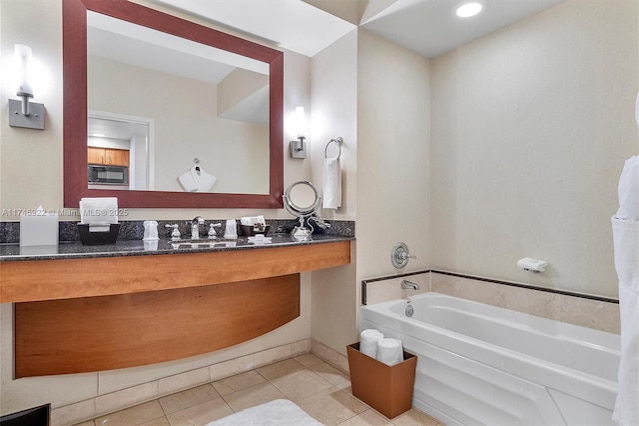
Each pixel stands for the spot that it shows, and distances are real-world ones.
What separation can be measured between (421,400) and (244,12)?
8.31ft

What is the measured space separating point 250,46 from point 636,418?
8.84 feet

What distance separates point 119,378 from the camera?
6.08 ft

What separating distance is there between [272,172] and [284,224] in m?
0.39

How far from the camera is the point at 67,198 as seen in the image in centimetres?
174

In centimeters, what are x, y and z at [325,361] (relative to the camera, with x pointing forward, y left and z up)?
(244, -5, -108)

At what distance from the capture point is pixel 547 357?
1.83 metres

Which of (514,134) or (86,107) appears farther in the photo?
(514,134)

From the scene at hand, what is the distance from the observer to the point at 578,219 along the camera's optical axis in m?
1.89

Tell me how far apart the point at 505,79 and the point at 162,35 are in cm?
221

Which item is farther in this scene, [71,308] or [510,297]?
[510,297]

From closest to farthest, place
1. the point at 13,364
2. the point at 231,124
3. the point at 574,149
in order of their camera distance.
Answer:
the point at 13,364
the point at 574,149
the point at 231,124

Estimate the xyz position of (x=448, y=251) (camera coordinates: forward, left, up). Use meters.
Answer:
(2.58, -1.00, -0.30)

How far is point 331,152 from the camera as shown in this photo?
7.99 feet

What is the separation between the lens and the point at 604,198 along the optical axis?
180cm

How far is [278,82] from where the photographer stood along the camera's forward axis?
97.8 inches

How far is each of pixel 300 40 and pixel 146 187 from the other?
147 cm

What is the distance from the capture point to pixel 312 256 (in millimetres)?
2014

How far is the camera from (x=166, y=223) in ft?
6.65

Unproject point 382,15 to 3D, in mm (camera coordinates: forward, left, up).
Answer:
(2105, -400, 1243)

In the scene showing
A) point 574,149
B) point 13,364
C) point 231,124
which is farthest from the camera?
point 231,124

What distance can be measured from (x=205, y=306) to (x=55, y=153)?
1.15 meters
